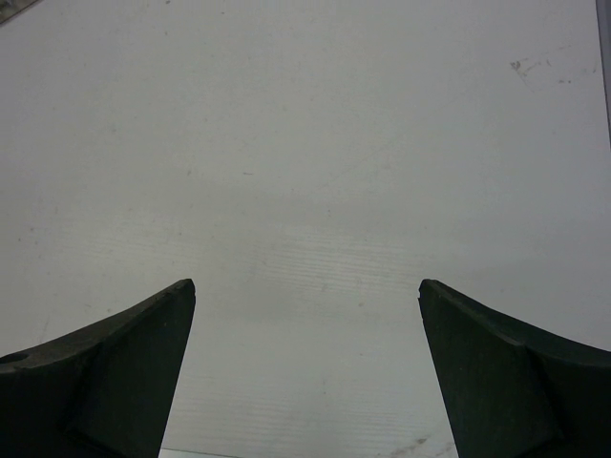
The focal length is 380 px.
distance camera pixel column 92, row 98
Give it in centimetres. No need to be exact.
The distance from the camera to pixel column 92, row 98 is 42 centimetres.
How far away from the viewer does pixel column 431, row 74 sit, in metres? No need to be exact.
Along the camera's viewing axis, pixel column 431, row 74 is 0.44 metres out.
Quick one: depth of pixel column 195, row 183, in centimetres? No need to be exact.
The z-distance from the camera to pixel column 195, row 183 is 39 centimetres.
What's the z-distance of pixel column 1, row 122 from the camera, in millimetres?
Along the camera's viewing axis, pixel column 1, row 122 is 410 millimetres out.
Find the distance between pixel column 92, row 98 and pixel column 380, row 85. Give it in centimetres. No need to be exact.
The actual distance between pixel column 92, row 98 and pixel column 380, row 85 is close to 33 centimetres.
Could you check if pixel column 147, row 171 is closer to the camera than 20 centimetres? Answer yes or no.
No
